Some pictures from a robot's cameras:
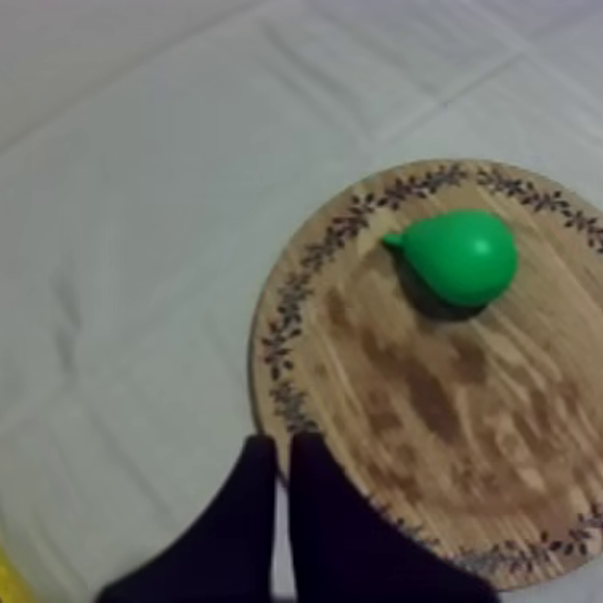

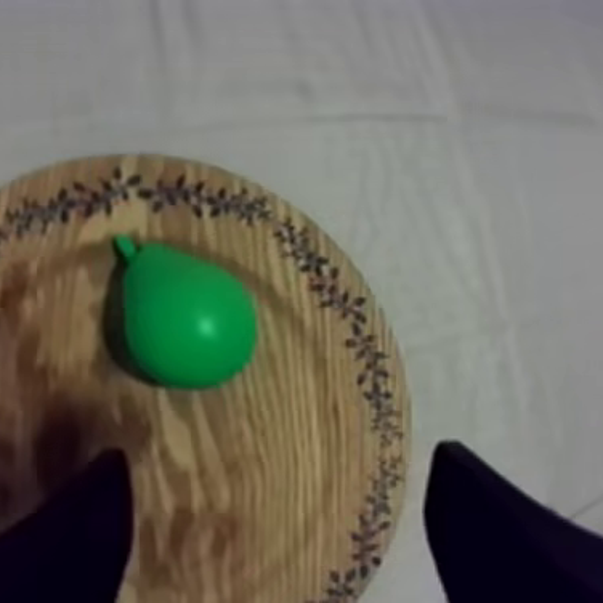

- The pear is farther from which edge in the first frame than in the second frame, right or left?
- Left
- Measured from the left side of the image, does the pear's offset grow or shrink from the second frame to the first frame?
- Grow
